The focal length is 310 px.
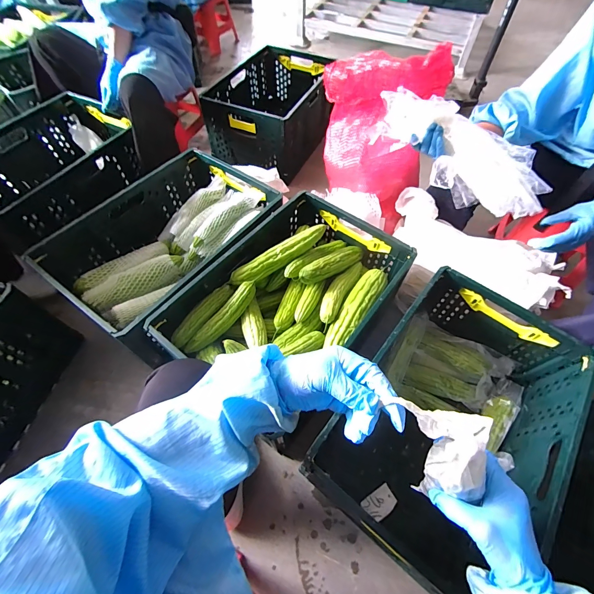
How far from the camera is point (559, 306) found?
1.10 m

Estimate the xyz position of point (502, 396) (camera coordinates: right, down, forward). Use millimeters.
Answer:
(590, 283, 853)

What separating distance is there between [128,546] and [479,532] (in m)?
0.35

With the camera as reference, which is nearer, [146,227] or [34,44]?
[146,227]

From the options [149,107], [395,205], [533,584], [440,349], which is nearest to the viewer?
[533,584]

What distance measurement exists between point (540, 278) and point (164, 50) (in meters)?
1.47

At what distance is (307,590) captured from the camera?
2.245ft

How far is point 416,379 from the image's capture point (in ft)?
2.88

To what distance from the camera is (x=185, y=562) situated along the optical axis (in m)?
0.35

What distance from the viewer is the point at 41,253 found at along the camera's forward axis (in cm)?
82.0

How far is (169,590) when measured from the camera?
0.33 meters

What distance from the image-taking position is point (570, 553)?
676 mm

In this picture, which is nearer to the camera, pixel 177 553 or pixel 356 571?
pixel 177 553

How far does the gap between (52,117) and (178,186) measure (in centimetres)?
68.5

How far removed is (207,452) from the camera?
34.3cm

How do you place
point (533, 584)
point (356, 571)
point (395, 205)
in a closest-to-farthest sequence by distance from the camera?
point (533, 584)
point (356, 571)
point (395, 205)

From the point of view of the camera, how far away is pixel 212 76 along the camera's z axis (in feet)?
7.03

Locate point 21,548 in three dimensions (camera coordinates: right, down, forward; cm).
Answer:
(-20.0, 18.4, 23.1)

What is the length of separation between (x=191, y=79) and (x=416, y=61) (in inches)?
38.06

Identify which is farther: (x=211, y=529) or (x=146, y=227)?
(x=146, y=227)

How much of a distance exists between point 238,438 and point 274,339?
0.46 metres

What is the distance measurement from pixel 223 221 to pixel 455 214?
29.92 inches

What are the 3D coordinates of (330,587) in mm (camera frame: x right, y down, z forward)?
(78, 656, 687)
